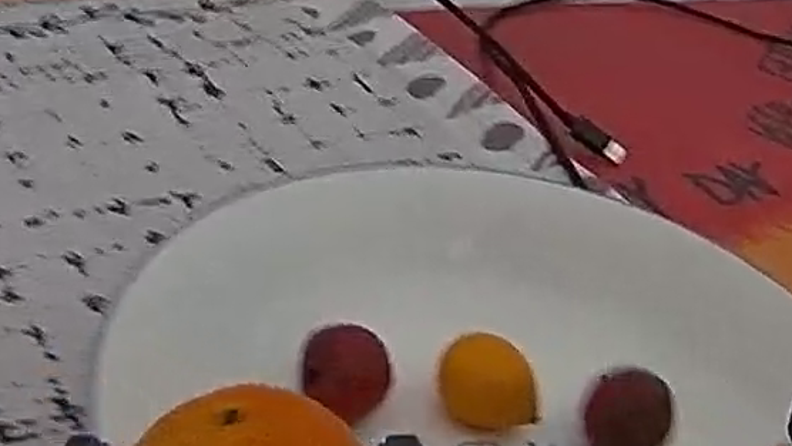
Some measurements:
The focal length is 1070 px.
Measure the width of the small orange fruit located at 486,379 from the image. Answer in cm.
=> approx. 2.4 centimetres
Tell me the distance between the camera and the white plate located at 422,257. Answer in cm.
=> approx. 29.9 centimetres
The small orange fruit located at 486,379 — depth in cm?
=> approx. 25.9 centimetres
